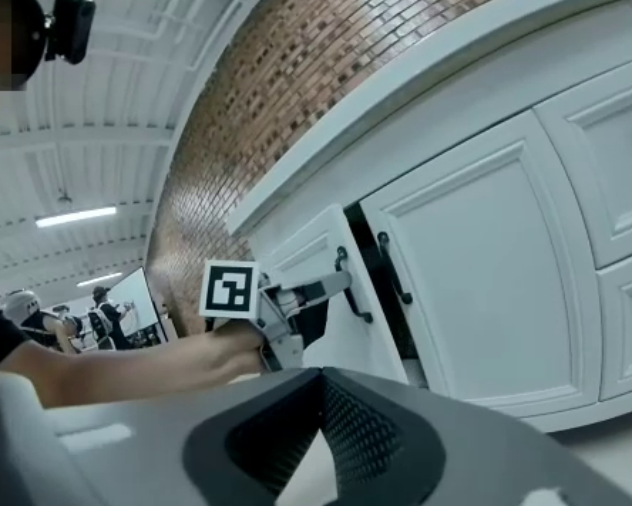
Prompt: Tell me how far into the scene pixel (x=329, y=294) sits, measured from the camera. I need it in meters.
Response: 0.279 m.

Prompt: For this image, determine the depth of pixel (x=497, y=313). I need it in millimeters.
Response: 243 mm.

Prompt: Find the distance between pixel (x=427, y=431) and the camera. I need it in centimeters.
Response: 4.9 cm.

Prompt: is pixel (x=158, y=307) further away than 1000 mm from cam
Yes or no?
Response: Yes.

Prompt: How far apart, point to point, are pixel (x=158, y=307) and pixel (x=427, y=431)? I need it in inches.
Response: 165.6 in.

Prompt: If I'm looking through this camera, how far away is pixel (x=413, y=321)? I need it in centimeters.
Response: 32.5 cm.

